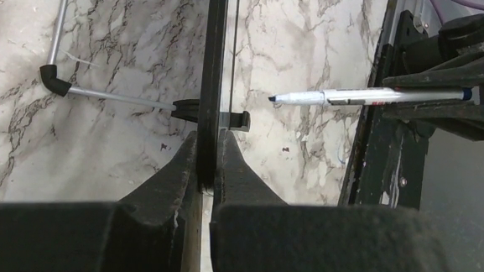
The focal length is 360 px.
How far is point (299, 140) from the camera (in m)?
0.39
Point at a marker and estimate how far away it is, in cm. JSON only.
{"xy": [375, 96], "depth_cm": 21.8}
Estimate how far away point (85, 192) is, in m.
0.25
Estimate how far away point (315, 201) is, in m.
0.38
